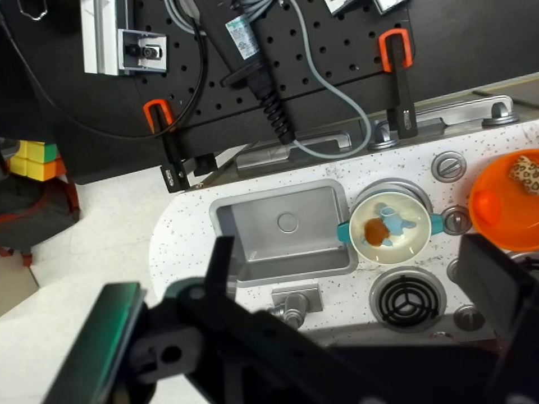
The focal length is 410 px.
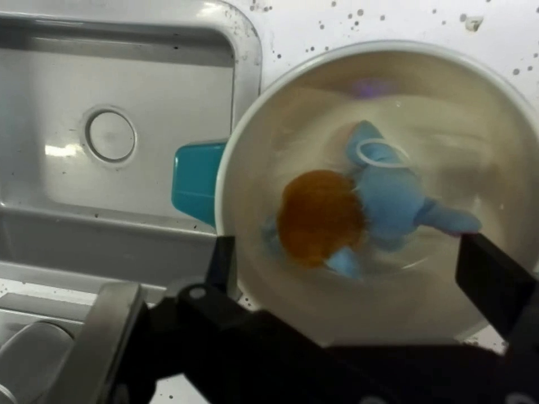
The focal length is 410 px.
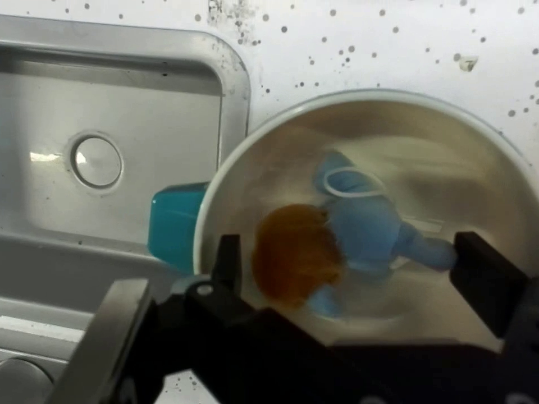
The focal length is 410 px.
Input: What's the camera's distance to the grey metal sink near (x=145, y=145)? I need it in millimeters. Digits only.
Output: 300
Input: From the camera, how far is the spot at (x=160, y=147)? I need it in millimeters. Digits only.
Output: 298
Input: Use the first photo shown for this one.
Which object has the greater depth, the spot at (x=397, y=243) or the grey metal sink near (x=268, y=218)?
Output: grey metal sink near (x=268, y=218)
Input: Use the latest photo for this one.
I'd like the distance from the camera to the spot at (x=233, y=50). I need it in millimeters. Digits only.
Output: 207
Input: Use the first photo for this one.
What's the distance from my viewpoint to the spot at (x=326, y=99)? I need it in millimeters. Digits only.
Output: 476
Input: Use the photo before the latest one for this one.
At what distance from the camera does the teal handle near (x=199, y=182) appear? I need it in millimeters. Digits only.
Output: 171
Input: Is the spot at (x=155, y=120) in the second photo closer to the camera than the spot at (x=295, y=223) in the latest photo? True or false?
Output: False
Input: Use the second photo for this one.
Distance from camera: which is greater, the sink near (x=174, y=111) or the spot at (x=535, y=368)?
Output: sink near (x=174, y=111)
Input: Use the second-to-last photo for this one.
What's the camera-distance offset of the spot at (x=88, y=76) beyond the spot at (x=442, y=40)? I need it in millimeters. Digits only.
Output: 110
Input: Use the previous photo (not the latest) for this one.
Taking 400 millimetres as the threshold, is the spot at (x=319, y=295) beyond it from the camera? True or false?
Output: False
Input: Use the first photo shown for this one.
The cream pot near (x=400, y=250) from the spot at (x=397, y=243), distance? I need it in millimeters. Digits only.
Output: 12
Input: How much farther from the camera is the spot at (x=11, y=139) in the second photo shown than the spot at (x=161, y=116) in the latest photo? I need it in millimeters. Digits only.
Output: 45
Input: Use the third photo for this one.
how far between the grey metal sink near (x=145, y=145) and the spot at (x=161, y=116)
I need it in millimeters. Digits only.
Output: 24
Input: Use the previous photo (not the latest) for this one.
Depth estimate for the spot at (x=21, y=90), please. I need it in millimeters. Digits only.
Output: 324
